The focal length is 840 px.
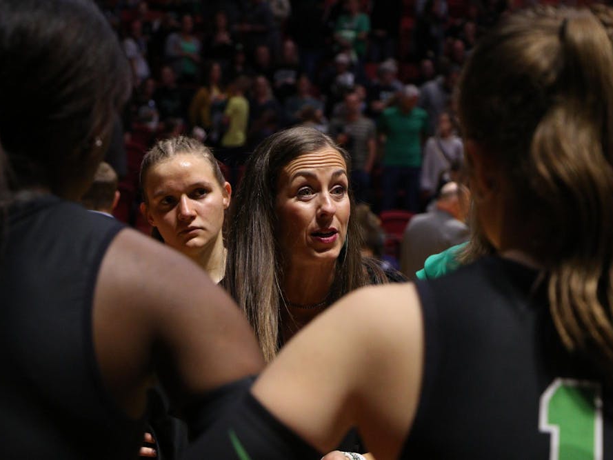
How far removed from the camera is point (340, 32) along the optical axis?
13.5 metres

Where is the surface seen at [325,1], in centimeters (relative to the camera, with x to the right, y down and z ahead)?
(33, -408, 1489)

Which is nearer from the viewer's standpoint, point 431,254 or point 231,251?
point 231,251

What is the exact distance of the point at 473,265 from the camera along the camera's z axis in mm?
1225

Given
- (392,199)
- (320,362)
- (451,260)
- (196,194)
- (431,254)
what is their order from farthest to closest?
1. (392,199)
2. (431,254)
3. (196,194)
4. (451,260)
5. (320,362)

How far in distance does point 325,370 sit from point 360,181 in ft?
29.9

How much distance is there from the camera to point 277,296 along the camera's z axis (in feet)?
9.42

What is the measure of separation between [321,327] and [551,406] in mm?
333

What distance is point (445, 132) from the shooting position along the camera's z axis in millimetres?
10268

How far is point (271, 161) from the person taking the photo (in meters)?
2.99

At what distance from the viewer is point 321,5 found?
13985mm

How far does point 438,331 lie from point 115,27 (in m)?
12.1

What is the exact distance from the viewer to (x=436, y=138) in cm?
1039

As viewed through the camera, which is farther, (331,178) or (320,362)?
(331,178)

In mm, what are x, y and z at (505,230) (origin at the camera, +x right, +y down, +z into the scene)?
(296, 1, 1243)

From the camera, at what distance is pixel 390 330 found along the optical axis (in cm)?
114

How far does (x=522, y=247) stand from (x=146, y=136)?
10.5m

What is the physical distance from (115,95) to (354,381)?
0.56 meters

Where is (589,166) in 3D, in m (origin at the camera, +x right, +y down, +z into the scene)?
(0.39, -0.09, 1.16)

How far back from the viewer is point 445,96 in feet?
39.4

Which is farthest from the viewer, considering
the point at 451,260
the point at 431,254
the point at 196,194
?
the point at 431,254

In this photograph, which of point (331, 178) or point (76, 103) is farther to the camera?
point (331, 178)

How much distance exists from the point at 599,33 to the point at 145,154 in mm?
2480
